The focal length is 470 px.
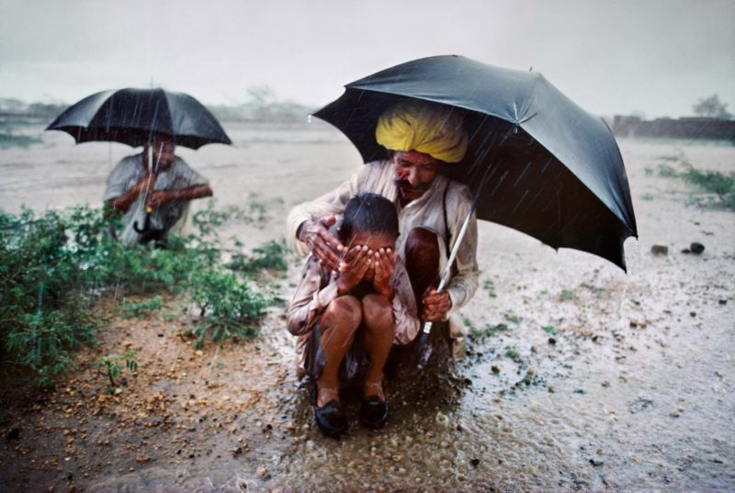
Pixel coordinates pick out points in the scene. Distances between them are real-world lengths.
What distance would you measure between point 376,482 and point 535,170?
192 cm

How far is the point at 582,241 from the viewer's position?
2.80m

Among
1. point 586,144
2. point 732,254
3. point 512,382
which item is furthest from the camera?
point 732,254

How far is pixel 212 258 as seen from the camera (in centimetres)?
470

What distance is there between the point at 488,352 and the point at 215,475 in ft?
7.01

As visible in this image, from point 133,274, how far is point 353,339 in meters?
2.37

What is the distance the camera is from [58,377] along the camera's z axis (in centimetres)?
275

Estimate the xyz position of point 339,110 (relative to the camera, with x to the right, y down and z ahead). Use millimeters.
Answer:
(-180, -871, 3021)

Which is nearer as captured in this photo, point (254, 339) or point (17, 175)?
point (254, 339)

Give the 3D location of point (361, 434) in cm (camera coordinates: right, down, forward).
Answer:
(-3, 102, 255)

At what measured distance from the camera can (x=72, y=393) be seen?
266 centimetres

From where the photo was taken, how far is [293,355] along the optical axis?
3.34m

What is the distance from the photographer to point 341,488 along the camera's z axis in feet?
7.13

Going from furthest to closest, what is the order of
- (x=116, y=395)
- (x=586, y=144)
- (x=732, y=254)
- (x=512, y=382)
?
(x=732, y=254)
(x=512, y=382)
(x=116, y=395)
(x=586, y=144)

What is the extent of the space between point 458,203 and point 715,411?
6.43 ft

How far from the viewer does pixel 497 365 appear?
11.1 ft

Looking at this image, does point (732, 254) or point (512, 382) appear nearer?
point (512, 382)

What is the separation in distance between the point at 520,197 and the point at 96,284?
3.32 meters

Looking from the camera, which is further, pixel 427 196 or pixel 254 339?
pixel 254 339

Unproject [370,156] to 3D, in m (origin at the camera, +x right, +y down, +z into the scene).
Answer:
(0.02, -0.64, 3.37)

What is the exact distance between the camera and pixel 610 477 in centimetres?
232

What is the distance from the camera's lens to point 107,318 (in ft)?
11.4

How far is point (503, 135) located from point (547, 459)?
5.89ft
